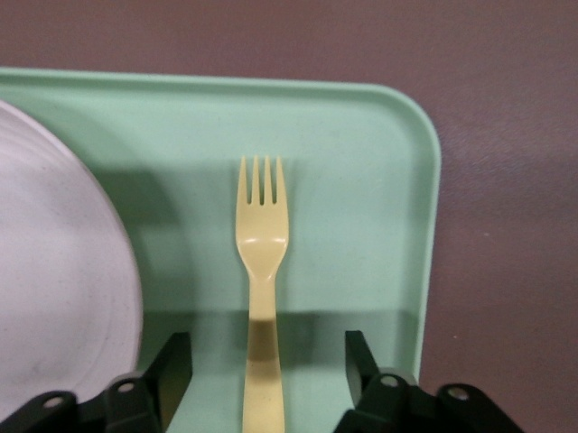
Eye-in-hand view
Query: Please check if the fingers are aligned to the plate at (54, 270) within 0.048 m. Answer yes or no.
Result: No.
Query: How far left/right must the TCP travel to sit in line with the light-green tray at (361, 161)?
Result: Best guess: 0.044 m to the right.
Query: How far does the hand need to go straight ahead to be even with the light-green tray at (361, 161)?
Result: Around 0.012 m to go.
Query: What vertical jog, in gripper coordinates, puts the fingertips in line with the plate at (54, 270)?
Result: Move the gripper 0.032 m up.
